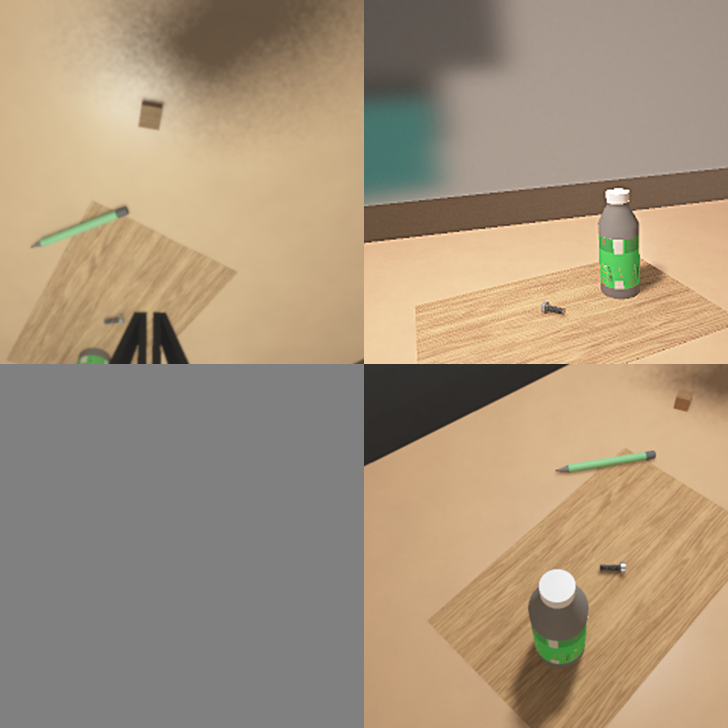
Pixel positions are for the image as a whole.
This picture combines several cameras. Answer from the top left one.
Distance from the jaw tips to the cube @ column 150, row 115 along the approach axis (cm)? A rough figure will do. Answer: About 27 cm, forward only.
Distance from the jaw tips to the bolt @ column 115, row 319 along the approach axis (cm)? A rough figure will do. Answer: About 27 cm, forward only.
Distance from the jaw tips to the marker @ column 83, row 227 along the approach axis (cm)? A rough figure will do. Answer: About 28 cm, forward only.
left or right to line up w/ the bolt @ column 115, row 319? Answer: I'd say left.
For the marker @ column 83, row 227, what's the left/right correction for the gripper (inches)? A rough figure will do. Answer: About 3 in left.
